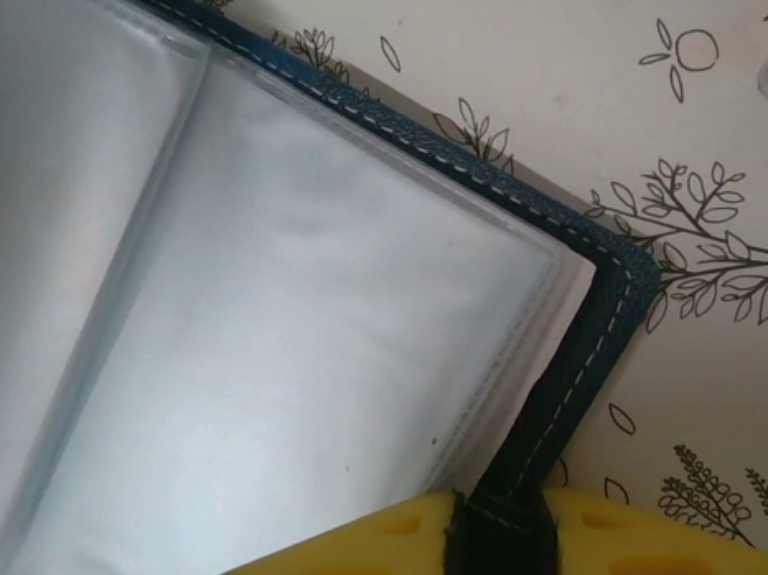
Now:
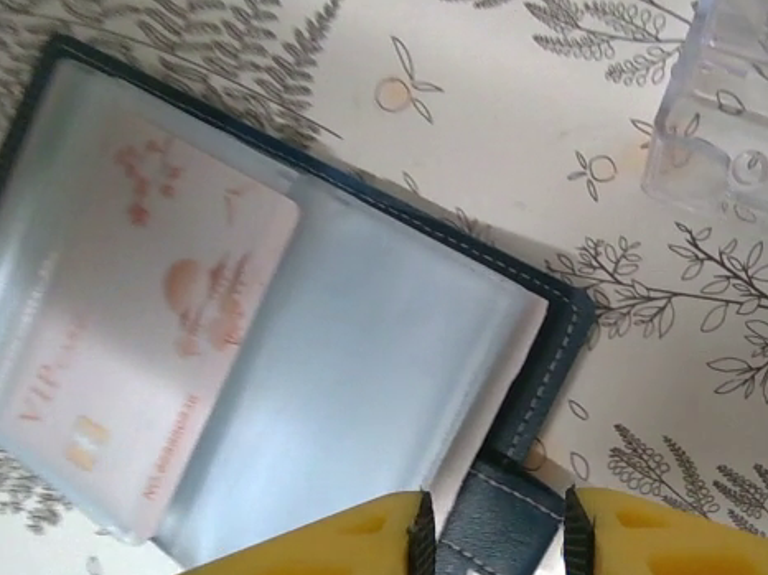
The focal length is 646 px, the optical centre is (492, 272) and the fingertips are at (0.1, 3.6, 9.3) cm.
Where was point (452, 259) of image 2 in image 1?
[441, 191]
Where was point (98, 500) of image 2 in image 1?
out of view
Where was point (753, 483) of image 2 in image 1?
out of view
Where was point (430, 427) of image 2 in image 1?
[417, 431]
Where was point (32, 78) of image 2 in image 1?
out of view
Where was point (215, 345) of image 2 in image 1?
[54, 296]
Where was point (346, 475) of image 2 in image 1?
[278, 492]
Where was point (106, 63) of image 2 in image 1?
out of view
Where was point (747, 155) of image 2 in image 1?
out of view
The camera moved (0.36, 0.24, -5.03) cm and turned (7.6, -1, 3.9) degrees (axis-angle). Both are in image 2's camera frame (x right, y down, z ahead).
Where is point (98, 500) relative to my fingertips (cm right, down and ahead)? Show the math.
In image 1: out of view, so can't triangulate
Depth by eye ~ 15.1 cm
Right of the camera ~ -9.4 cm
Down from the camera ~ 5.4 cm
Offset = (right, down, depth) - fingertips = (-9.4, 5.4, 15.1) - (0.1, 3.6, 9.3) = (-9.5, 1.8, 5.8) cm
If I closed now, would that point be between the fingertips? no
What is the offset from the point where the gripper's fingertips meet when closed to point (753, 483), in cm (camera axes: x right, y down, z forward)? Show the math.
In image 1: out of view, so can't triangulate
Depth by eye ~ 13.2 cm
Right of the camera = (x - centre x) * depth / focal length = (753 - 492) * 13.2 / 646 = 5.3 cm
Down from the camera = (y - centre y) * depth / focal length = (483 - 272) * 13.2 / 646 = 4.3 cm
Offset = (right, down, depth) - fingertips = (5.3, 4.3, 13.2) - (0.1, 3.6, 9.3) = (5.2, 0.7, 3.9) cm
If I closed now, would that point be between the fingertips? no
